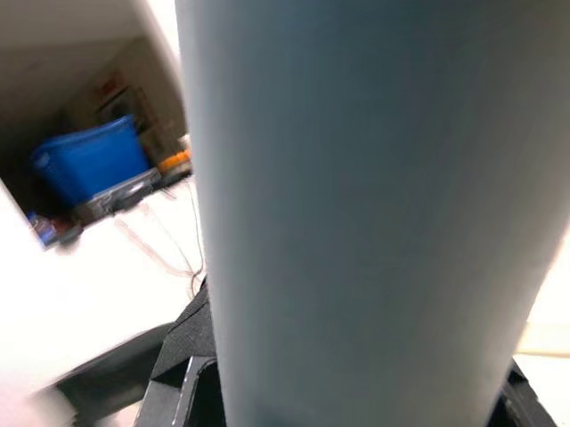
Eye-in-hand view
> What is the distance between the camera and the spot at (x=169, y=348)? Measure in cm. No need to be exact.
7 cm
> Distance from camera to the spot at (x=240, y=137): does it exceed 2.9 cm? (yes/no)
yes
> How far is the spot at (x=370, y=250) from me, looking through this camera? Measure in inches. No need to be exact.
2 in
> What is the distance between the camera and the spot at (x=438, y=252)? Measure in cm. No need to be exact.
5 cm
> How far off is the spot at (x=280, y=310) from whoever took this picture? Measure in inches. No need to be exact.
2 in
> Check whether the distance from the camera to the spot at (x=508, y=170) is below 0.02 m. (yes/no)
no
